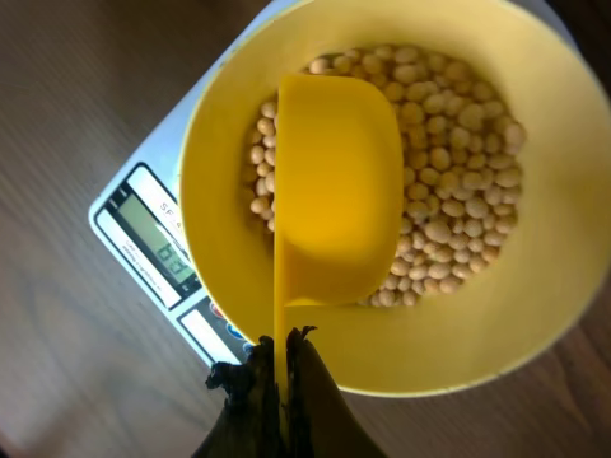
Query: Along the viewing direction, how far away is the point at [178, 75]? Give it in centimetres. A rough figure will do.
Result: 20 cm
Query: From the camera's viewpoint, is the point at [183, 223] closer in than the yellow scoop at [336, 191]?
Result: no
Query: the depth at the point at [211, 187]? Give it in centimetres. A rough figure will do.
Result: 14 cm
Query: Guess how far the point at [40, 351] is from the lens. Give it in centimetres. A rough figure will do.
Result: 28 cm
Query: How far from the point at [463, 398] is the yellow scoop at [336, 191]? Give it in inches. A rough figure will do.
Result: 7 in
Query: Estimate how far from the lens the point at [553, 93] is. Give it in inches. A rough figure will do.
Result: 4 in
